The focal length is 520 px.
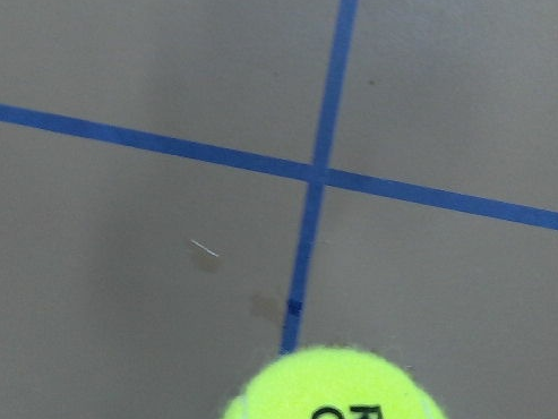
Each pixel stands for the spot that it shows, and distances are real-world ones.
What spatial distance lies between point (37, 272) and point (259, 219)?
0.135 metres

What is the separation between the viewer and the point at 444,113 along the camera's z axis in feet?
0.936

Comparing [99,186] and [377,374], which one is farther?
[99,186]

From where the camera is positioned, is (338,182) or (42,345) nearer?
(338,182)

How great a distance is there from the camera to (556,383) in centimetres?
29.2

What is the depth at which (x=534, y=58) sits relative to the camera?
279 millimetres

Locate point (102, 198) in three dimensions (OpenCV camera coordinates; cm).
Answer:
(-10.2, -0.6, 30.4)

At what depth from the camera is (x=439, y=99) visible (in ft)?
0.934

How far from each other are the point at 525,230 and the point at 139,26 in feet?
0.798

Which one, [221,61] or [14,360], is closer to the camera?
[221,61]

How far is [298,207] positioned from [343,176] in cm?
3.1

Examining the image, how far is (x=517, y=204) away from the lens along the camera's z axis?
0.938 feet

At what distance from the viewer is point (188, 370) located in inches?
12.15

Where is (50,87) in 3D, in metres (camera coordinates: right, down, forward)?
(-0.131, -0.070, 0.301)

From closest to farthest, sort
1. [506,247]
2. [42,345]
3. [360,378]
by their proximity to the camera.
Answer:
[360,378], [506,247], [42,345]

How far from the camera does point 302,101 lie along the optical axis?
0.954 ft

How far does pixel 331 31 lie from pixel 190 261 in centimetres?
15.1

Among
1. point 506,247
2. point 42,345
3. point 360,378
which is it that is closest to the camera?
point 360,378

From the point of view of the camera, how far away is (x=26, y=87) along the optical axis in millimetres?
302

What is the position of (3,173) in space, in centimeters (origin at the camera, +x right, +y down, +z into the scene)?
(-16.0, -2.1, 30.7)

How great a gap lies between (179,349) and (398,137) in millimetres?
176

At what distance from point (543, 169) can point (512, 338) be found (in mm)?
96

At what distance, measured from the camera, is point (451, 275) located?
29.2cm
